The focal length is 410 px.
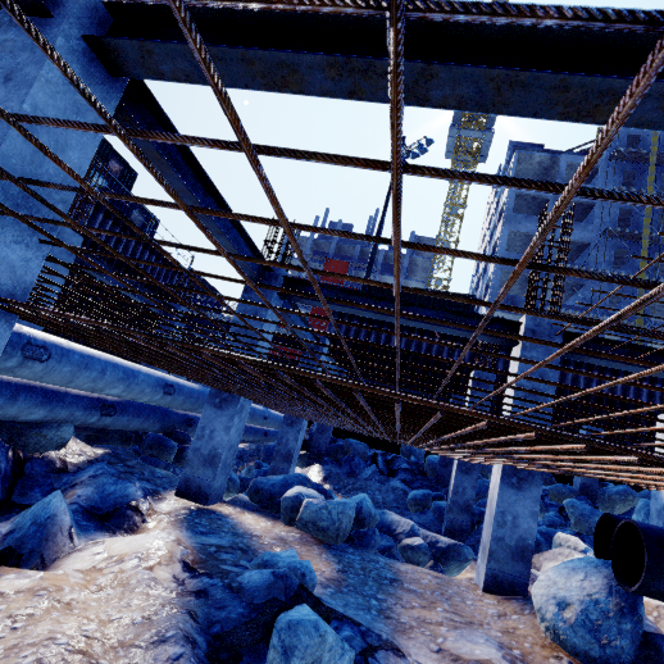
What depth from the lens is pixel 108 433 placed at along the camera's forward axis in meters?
9.36

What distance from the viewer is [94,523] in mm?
5473

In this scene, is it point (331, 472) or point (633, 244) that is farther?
point (633, 244)

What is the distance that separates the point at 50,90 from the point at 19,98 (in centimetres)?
22

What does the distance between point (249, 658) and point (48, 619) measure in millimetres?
1462

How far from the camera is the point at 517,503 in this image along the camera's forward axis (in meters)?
6.04

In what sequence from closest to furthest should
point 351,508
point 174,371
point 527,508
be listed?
point 174,371
point 527,508
point 351,508

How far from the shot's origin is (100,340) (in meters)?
3.46

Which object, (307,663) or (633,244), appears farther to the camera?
(633,244)

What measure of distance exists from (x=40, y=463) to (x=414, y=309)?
6.76 metres

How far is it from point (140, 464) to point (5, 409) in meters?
2.65

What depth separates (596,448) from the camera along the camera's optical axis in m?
2.19

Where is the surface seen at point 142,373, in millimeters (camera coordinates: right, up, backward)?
(-3523, -784, -7731)

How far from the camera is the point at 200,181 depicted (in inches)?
206

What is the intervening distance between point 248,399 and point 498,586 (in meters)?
4.91

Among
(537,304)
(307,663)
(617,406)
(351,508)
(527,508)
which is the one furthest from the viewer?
(537,304)

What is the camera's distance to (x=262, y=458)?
17.3 metres

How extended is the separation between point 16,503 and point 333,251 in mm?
62908

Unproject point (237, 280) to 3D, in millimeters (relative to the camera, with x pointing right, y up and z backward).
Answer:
(-609, 336, -2687)

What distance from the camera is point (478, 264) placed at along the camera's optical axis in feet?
174

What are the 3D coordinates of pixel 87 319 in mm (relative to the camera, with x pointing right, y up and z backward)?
(-1549, 76, -2642)

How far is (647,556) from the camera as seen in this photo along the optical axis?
3822 mm

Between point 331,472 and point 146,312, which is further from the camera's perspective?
point 331,472
